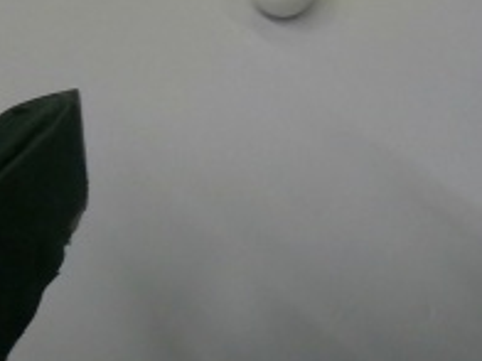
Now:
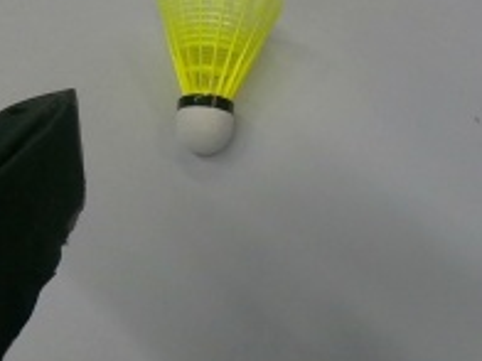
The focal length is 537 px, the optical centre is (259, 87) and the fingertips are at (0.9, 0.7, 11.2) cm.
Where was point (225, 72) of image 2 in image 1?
out of view
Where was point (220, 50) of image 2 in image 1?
out of view
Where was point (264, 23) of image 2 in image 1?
out of view
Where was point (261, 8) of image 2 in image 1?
out of view
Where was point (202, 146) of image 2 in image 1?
[279, 4]
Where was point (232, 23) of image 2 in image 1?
out of view
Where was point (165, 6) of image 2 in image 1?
out of view
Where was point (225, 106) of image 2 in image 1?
out of view
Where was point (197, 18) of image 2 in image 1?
out of view
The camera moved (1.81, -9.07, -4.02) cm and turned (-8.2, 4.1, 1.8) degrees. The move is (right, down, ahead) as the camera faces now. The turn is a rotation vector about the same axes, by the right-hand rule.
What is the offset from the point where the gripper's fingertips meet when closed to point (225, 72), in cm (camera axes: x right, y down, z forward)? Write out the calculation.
In image 1: out of view, so can't triangulate
Depth ≈ 24.7 cm
Right of the camera = (x − centre x) × depth / focal length = (225 − 259) × 24.7 / 537 = -1.6 cm
Down from the camera = (y − centre y) × depth / focal length = (72 − 87) × 24.7 / 537 = -0.7 cm
Offset = (right, down, depth) − fingertips = (-1.6, -0.7, 24.7) − (0.9, 0.7, 11.2) = (-2.5, -1.4, 13.5) cm
Would the fingertips close on that exact spot? no
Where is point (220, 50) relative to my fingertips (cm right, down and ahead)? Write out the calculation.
In image 1: out of view, so can't triangulate
Depth ≈ 24.6 cm
Right of the camera = (x − centre x) × depth / focal length = (220 − 259) × 24.6 / 537 = -1.8 cm
Down from the camera = (y − centre y) × depth / focal length = (50 − 87) × 24.6 / 537 = -1.7 cm
Offset = (right, down, depth) − fingertips = (-1.8, -1.7, 24.6) − (0.9, 0.7, 11.2) = (-2.7, -2.4, 13.4) cm
Would the fingertips close on that exact spot? no
